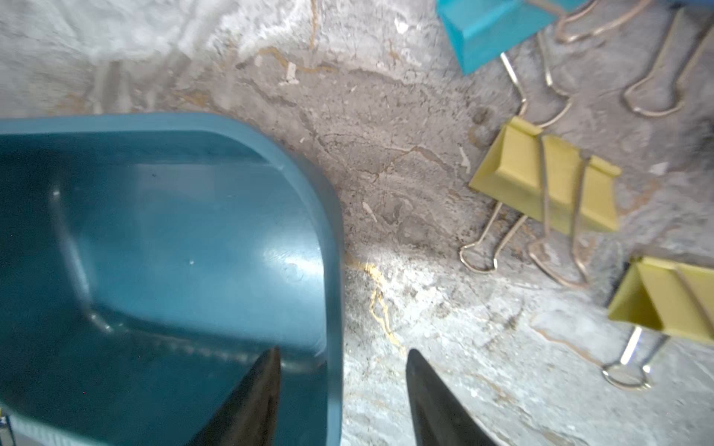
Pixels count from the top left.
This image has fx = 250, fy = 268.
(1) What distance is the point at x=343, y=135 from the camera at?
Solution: 13.8cm
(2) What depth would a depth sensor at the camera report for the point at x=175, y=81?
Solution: 15.2cm
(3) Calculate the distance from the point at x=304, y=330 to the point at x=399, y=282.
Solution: 7.3cm
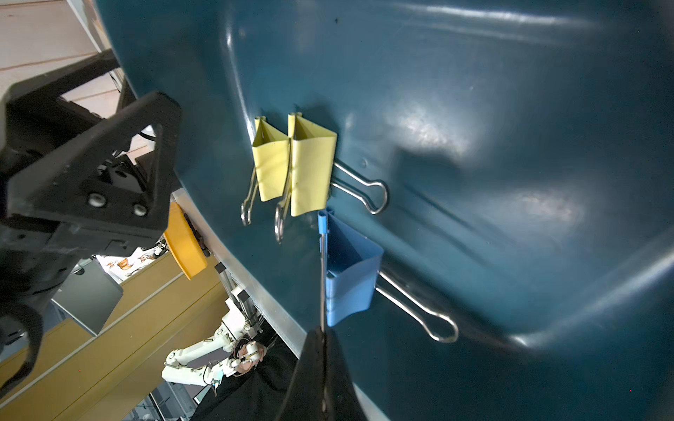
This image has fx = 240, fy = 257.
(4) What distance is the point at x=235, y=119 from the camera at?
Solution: 17.3cm
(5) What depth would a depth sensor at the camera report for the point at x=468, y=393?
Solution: 11.2cm
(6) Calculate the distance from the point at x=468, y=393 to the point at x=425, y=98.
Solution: 12.6cm
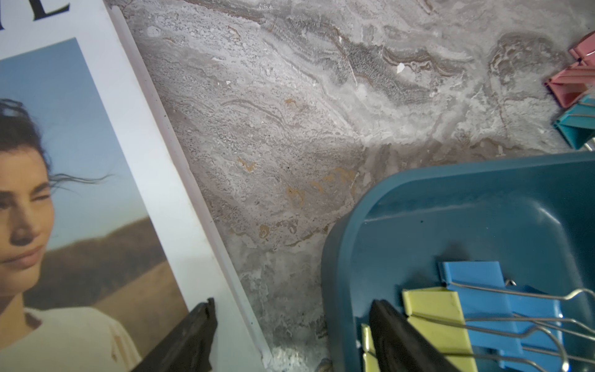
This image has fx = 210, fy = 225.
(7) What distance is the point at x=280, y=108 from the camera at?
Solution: 16.5cm
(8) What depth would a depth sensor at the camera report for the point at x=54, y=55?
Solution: 10.5cm
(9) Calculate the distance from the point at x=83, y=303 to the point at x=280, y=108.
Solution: 15.2cm
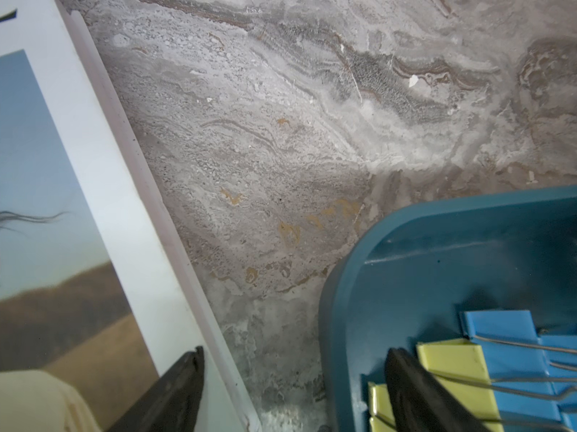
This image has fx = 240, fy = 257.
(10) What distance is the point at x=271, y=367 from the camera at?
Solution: 13.4cm
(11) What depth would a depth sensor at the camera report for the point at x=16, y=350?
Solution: 8.9cm
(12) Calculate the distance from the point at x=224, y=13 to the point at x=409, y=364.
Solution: 22.4cm
